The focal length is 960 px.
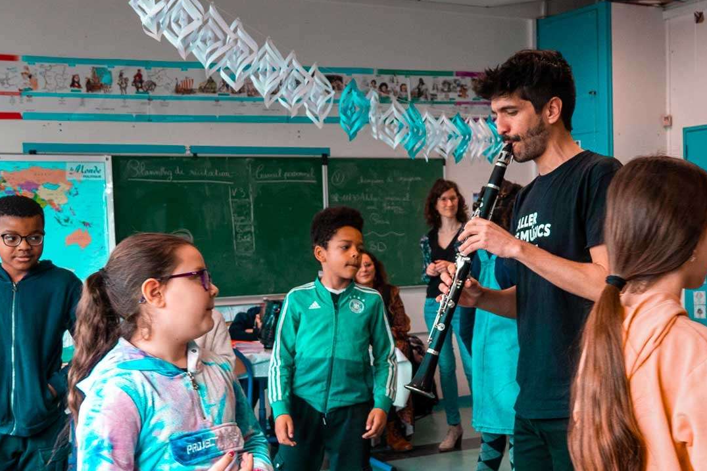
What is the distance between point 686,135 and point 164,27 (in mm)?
4125

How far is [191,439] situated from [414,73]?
5.60 metres

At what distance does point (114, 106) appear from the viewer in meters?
6.25

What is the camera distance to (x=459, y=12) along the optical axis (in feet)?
23.5

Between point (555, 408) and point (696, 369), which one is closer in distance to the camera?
point (696, 369)

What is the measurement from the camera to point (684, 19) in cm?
653

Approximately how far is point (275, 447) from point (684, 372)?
4628mm

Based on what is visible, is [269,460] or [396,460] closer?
[269,460]

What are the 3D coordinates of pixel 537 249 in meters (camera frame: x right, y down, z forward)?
(0.39, 0.03, 2.02)

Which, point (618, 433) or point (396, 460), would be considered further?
point (396, 460)

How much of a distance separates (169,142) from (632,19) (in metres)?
3.22

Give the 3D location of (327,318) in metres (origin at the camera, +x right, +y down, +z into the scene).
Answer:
(-0.09, 0.29, 3.34)

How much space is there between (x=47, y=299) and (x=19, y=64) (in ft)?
11.1

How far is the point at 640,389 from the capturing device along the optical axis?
139 cm

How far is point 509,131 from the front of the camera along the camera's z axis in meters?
2.29

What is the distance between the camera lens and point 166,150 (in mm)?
6342

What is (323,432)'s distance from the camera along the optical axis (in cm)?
335

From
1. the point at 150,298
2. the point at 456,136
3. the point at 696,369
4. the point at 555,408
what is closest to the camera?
the point at 696,369

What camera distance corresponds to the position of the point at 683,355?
4.48 feet

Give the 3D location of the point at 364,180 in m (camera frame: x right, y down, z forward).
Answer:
(0.08, -0.39, 6.92)

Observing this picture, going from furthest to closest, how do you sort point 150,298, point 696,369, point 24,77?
point 24,77 → point 150,298 → point 696,369

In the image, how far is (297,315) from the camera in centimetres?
338

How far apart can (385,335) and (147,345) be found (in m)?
1.73
